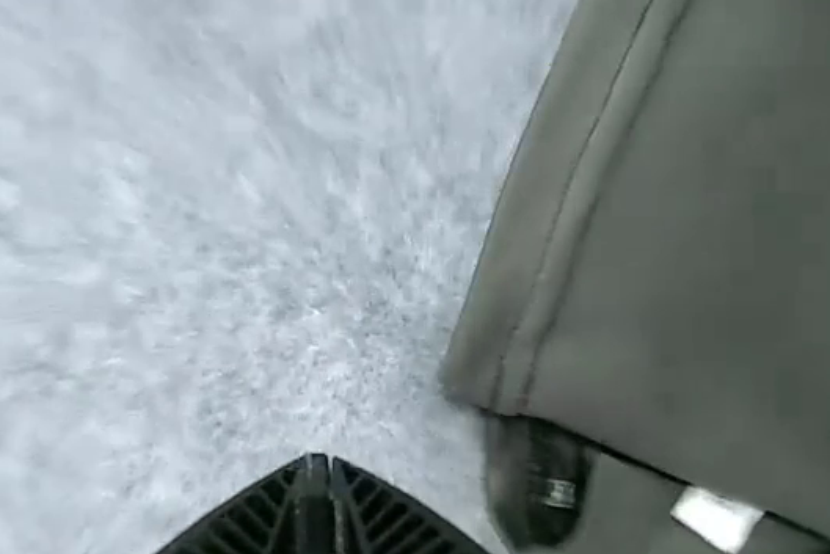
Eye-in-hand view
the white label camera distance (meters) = 0.172
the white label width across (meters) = 0.011
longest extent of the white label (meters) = 0.020
